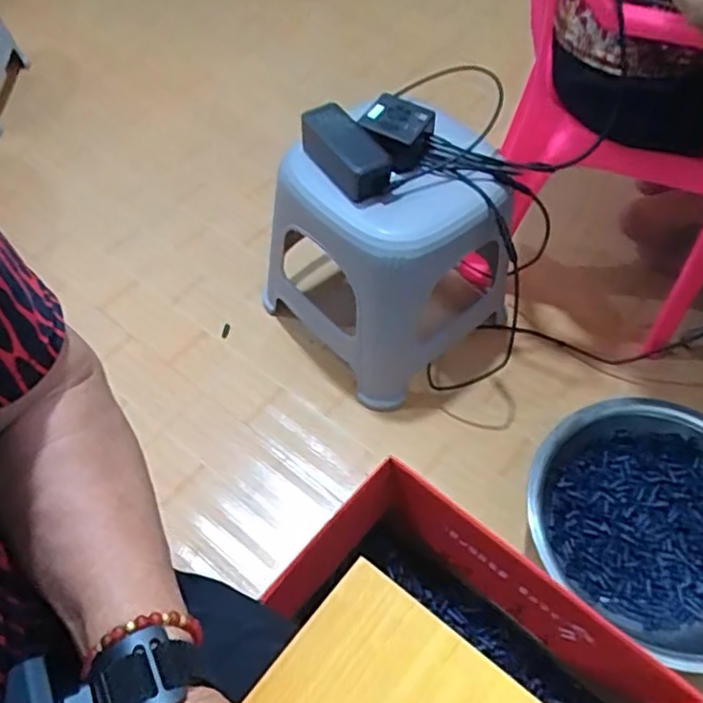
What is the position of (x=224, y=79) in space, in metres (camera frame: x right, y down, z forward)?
(-0.303, -0.652, 1.586)

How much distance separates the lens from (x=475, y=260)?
1.110 m

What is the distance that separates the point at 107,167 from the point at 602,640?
46.69 inches

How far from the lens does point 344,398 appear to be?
1010 millimetres

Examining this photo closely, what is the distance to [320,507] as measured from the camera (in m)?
0.925

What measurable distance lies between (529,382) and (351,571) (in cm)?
74.0

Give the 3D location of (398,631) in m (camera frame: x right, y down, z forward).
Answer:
(0.025, 0.146, 0.343)

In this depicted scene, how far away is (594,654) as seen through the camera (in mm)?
662

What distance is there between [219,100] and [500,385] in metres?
0.976

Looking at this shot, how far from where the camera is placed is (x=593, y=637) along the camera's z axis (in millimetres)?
652

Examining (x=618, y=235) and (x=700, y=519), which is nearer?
(x=700, y=519)

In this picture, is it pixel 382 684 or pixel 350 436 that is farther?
pixel 350 436

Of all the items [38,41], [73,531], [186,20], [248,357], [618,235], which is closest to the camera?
[73,531]

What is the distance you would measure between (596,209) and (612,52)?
1.468 ft

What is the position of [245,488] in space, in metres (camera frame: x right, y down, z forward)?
(-0.149, 0.194, 0.929)

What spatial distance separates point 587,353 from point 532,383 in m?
0.109

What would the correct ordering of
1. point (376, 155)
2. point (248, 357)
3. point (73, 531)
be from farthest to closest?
1. point (248, 357)
2. point (376, 155)
3. point (73, 531)

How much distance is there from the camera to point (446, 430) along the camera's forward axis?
3.225 ft

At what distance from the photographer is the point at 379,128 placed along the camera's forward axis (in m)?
0.823

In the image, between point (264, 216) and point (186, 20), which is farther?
point (186, 20)

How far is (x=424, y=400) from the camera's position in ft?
3.312

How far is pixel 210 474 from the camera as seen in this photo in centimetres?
92.9

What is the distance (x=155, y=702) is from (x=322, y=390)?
0.749m
